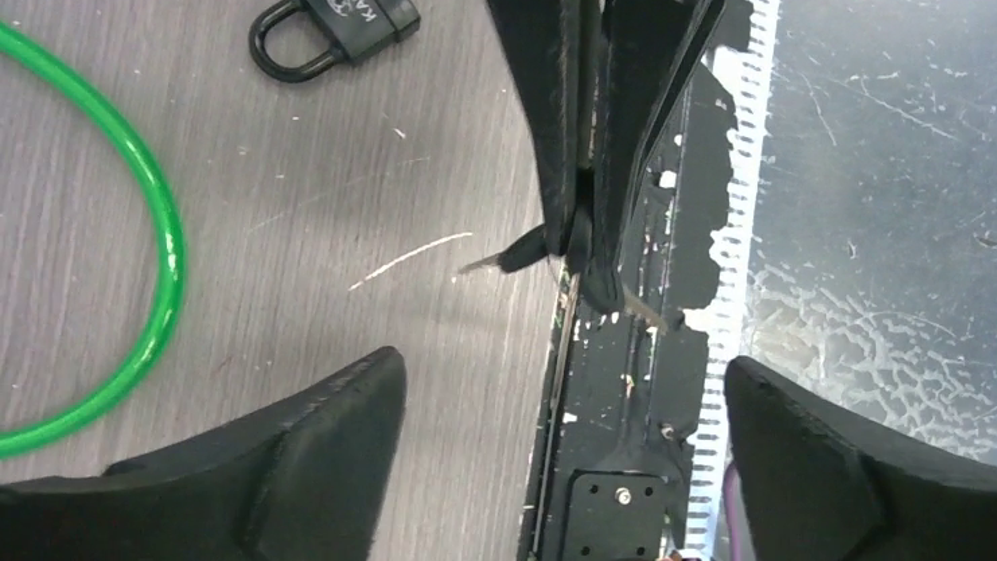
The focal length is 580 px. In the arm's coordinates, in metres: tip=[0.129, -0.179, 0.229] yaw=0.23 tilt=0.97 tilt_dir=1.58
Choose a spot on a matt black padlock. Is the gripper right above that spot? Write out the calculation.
Matt black padlock: at (354, 2)
Spot straight below the gripper: (455, 344)
Error right in the image ≈ -0.062 m
Error up in the image ≈ 0.187 m
Image right, in the arm's axes = (cos(yaw), sin(yaw)) = (cos(0.23), sin(0.23)) = (0.974, 0.228)
Image up, in the arm's axes = (-sin(yaw), cos(yaw)) = (-0.228, 0.974)
Move = error right × image right + error up × image up = -0.062 × (0.974, 0.228) + 0.187 × (-0.228, 0.974) = (-0.103, 0.168) m
New position = tip + move = (0.129, -0.179) + (-0.103, 0.168) = (0.026, -0.011) m
Distance to move = √((-0.103)² + 0.168²) = 0.197 m
Lined up (within 0.02 m)? 0.197 ≥ 0.02, so no
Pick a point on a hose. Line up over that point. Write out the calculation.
Hose: at (26, 439)
Spot straight below the gripper: (455, 344)
Error right in the image ≈ -0.207 m
Error up in the image ≈ -0.045 m
Image right, in the arm's axes = (cos(yaw), sin(yaw)) = (cos(0.23), sin(0.23)) = (0.974, 0.228)
Image up, in the arm's axes = (-sin(yaw), cos(yaw)) = (-0.228, 0.974)
Move = error right × image right + error up × image up = -0.207 × (0.974, 0.228) + (-0.045) × (-0.228, 0.974) = (-0.191, -0.091) m
New position = tip + move = (0.129, -0.179) + (-0.191, -0.091) = (-0.062, -0.270) m
Distance to move = √((-0.191)² + (-0.091)²) = 0.212 m
Already lined up (within 0.02 m)? 0.212 ≥ 0.02, so no
